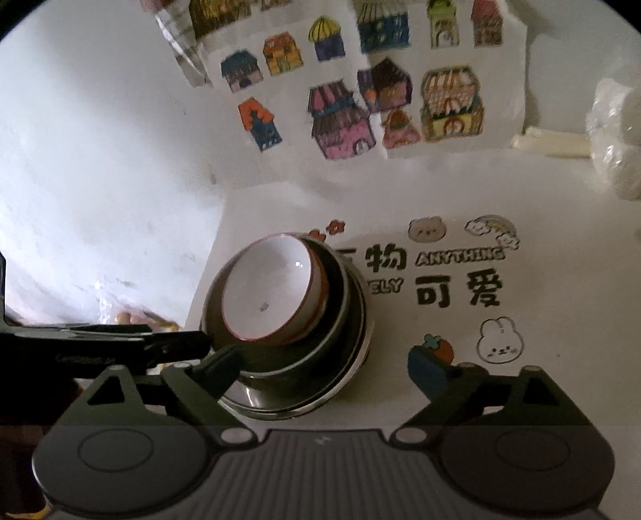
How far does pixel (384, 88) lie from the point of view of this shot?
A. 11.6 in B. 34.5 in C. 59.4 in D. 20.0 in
A.
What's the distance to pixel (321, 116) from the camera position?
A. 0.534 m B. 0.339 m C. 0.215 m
B.
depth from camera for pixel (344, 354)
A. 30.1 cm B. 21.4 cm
B.
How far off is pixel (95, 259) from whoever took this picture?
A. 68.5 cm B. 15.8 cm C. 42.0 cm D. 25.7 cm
A.
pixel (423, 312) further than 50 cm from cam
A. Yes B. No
B.
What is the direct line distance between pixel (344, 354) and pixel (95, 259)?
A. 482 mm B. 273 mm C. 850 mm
C.
